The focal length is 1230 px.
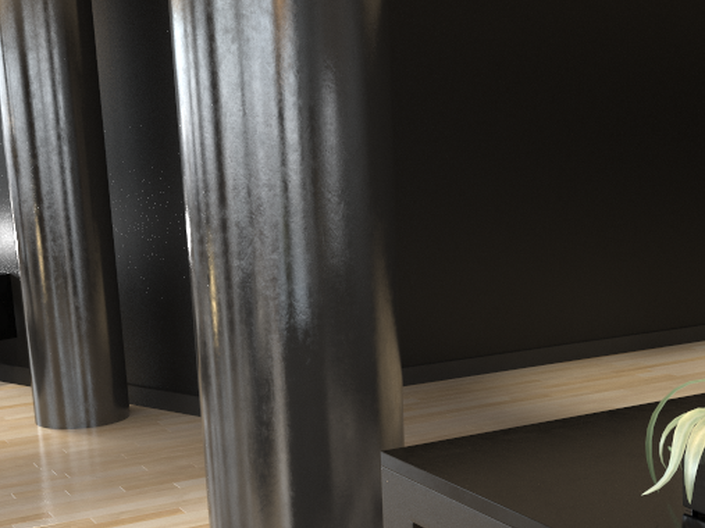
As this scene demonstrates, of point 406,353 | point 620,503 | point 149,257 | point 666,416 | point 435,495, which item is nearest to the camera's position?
point 620,503

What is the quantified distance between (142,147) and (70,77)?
61 cm

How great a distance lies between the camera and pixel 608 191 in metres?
8.74

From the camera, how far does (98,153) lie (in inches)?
287

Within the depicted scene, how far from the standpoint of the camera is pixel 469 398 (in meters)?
7.67

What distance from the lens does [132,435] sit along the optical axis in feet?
23.2

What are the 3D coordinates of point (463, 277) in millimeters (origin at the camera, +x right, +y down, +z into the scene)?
(745, 89, 8255)

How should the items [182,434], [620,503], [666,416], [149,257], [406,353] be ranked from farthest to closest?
[406,353], [149,257], [182,434], [666,416], [620,503]

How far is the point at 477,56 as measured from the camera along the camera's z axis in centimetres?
816

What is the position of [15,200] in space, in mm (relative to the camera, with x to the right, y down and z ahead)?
(-1887, -337, 7234)

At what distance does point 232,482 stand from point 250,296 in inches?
21.6

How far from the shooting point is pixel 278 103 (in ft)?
11.0

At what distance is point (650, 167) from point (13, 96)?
4384 millimetres

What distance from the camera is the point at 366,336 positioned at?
3604mm

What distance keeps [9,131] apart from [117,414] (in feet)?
5.61

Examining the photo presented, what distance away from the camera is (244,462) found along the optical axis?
11.4ft

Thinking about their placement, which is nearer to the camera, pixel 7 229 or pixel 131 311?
pixel 131 311

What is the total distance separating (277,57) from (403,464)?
1349 millimetres

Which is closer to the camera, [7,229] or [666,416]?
[666,416]

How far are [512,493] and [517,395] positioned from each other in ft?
18.3

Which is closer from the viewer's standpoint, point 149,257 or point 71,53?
point 71,53

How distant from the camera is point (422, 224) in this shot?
808 centimetres

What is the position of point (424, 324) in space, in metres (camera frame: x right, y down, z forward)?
(0.48, 0.40, 8.15)
